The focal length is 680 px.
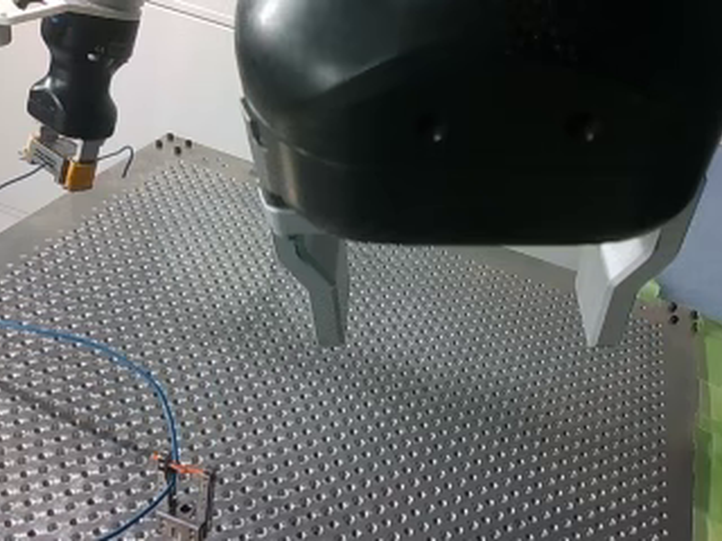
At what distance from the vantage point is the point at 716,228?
3.562 ft

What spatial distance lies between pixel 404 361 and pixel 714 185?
29.76 inches

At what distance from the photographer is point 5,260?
76.6 centimetres

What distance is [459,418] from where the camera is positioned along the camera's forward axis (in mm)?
680

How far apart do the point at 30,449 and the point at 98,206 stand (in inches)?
14.86

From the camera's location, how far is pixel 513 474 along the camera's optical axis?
0.633 metres

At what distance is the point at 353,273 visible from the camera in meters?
0.851

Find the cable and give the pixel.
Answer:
(98, 348)

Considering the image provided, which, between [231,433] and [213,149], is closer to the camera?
[231,433]

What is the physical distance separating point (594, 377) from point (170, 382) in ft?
1.504

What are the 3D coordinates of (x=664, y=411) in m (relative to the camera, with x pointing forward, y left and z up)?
(0.739, -0.337, -0.157)

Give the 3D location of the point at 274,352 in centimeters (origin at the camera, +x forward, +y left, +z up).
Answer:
(71.5, 8.9, -8.5)

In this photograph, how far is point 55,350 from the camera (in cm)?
67.2

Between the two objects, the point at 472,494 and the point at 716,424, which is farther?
the point at 716,424

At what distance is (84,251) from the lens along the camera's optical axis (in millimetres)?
800

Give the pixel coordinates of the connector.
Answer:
(71, 172)

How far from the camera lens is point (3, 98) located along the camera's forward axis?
1.769m

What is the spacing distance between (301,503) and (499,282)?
0.432 meters

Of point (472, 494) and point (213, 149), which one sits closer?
point (472, 494)
